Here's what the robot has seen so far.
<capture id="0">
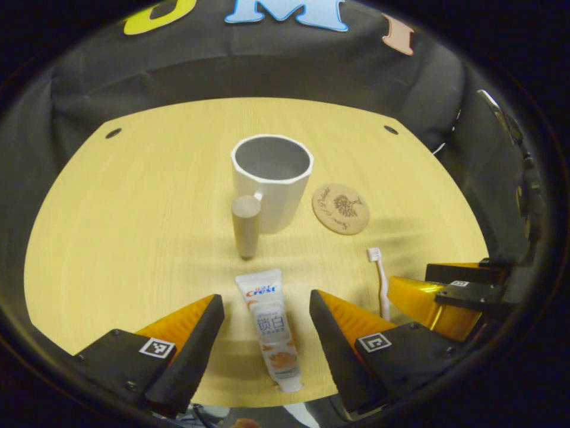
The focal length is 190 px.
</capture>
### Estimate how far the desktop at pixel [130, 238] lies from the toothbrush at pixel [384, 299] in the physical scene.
0.331 metres

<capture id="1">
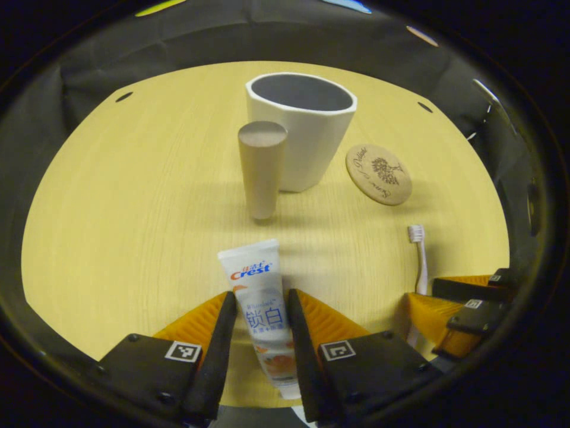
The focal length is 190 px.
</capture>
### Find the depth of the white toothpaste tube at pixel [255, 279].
0.129 metres

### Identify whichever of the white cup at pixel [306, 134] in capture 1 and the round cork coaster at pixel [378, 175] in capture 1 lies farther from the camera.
The round cork coaster

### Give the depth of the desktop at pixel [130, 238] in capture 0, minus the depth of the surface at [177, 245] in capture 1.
0.036 metres

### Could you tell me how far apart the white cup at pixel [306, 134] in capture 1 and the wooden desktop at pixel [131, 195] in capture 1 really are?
0.204 metres

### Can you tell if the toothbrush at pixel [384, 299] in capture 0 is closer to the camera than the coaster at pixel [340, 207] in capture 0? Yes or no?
Yes

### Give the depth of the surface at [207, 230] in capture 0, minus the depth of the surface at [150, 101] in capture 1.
-0.057 metres

